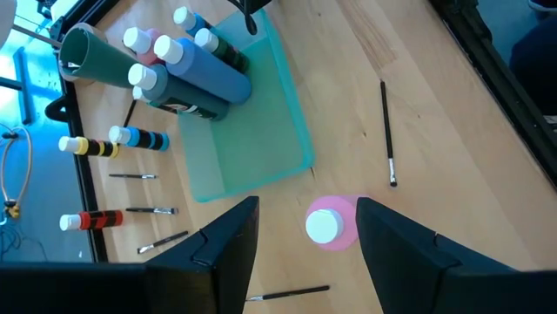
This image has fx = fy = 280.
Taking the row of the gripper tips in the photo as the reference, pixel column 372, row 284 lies below it.
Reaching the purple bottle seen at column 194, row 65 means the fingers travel 12.1 centimeters to the left, 4.6 centimeters up and 27.7 centimeters forward.
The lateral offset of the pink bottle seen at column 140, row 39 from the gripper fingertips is 19.2 centimeters to the left.
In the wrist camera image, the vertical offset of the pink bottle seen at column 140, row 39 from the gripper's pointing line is 7.8 centimeters up.
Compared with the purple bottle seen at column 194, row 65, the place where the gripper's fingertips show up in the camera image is lower.
